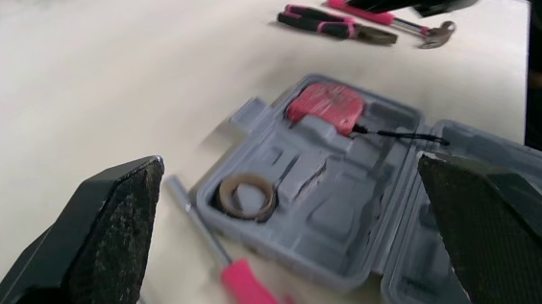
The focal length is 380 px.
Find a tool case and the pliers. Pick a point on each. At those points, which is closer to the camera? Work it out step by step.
Tool case: at (353, 218), depth ≈ 24.8 cm
Pliers: at (306, 18), depth ≈ 47.0 cm
Comparison: 24.8 < 47.0
Closer to the camera: tool case
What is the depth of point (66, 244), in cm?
6.1
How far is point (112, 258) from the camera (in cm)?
6.9
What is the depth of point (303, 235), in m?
0.232
